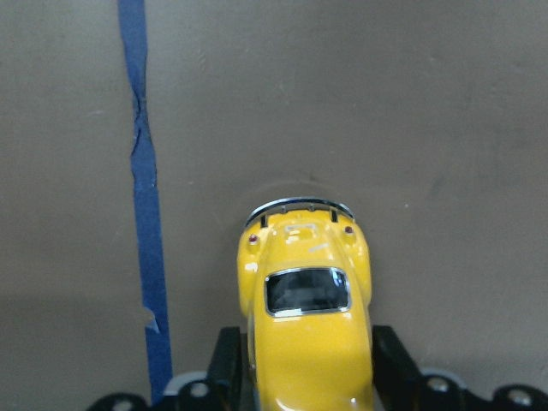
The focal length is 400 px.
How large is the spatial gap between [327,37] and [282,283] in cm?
9.4

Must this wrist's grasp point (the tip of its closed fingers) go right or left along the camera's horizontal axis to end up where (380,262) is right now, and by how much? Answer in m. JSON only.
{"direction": "right", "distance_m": 0.031}

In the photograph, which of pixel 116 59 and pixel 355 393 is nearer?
pixel 355 393

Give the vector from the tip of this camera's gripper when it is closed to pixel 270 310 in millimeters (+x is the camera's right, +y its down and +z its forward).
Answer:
(-14, -25, -36)

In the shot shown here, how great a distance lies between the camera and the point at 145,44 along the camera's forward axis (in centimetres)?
15.2

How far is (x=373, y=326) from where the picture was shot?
0.16m

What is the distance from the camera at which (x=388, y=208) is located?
6.26 inches

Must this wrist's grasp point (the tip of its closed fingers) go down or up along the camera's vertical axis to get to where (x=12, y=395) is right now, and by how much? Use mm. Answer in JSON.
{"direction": "down", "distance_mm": 24}

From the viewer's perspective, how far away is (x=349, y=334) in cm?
12.1

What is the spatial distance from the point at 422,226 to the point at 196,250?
92 mm

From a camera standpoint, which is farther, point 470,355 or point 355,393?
point 470,355

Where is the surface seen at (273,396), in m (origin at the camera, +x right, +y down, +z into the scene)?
(-0.001, 0.058, 0.120)

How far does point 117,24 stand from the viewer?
15.1 centimetres

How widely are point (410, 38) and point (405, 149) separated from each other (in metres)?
0.04

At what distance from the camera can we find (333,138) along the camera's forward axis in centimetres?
15.6

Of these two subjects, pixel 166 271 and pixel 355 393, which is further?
pixel 166 271

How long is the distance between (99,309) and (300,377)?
0.305ft

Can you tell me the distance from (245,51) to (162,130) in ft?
0.14

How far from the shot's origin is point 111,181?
0.16m

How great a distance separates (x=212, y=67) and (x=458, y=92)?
95mm

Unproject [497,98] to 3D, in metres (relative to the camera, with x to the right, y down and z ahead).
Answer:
(0.086, -0.041, 0.153)

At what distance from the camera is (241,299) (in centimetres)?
13.8

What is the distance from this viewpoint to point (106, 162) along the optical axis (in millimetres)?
158

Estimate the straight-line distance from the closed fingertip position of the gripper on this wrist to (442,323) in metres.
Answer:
0.06

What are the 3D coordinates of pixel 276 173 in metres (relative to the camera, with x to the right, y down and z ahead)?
(0.000, -0.013, 0.158)
